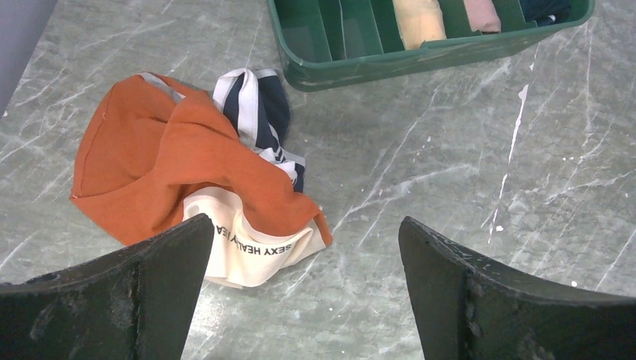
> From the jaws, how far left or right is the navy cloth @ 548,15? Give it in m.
right: 0.24 meters
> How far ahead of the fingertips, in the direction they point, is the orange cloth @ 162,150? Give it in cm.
approximately 11 centimeters
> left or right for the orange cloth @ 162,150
left
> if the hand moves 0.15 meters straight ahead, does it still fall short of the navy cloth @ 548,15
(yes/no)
yes
